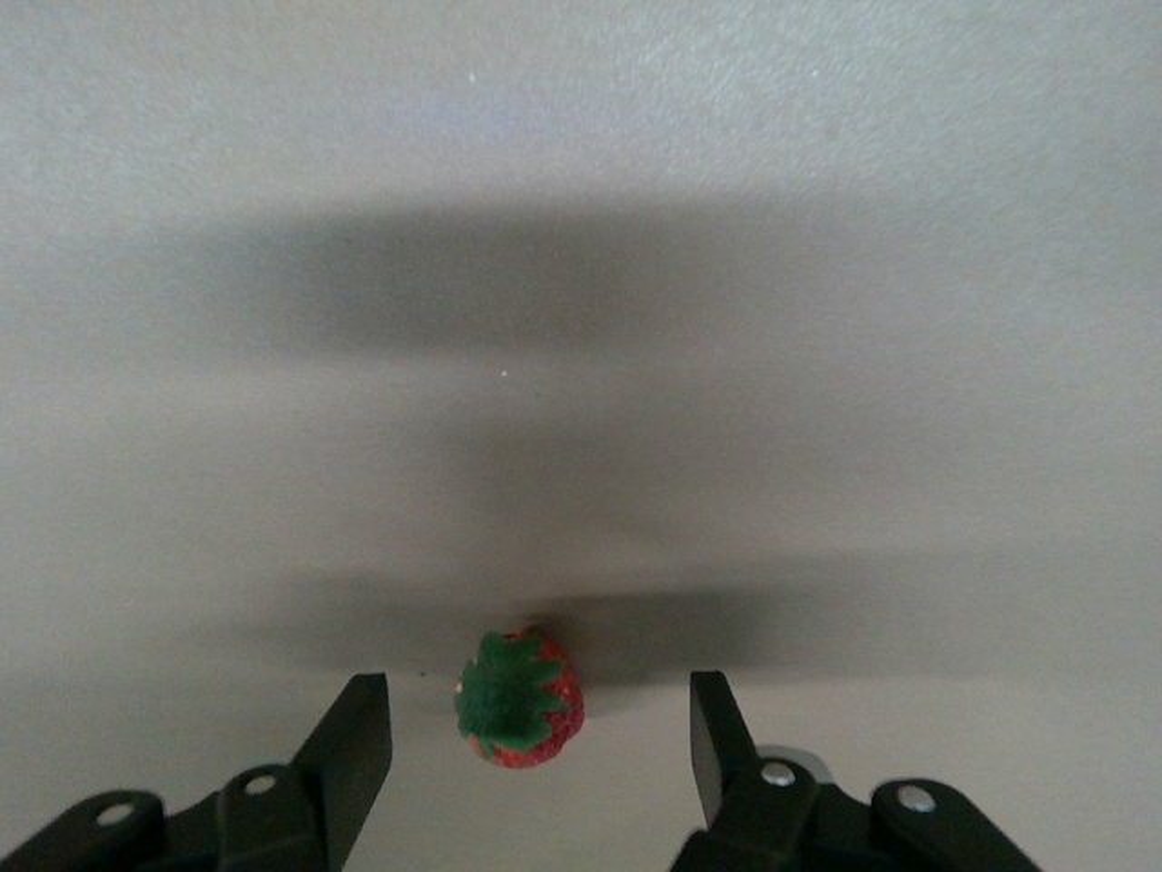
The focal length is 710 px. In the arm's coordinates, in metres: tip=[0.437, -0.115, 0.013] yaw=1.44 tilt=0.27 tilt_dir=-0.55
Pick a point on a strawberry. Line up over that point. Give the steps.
Strawberry: pixel (518, 694)
Where the gripper would land: (546, 664)
Offset right in the image ≈ -0.007 m
Offset up in the image ≈ -0.004 m
Image right, in the arm's axes = (cos(yaw), sin(yaw)) = (cos(1.44), sin(1.44)) = (0.130, 0.991)
Image up, in the arm's axes = (-sin(yaw), cos(yaw)) = (-0.991, 0.130)
Move = offset right × image right + offset up × image up = -0.007 × (0.130, 0.991) + (-0.004) × (-0.991, 0.130) = (0.003, -0.007) m
New position = tip + move = (0.437, -0.115) + (0.003, -0.007) = (0.440, -0.122) m
Distance to move = √(0.003² + (-0.007)²) = 0.008 m
Lined up before the move (within 0.02 m)? 0.008 < 0.02, so yes
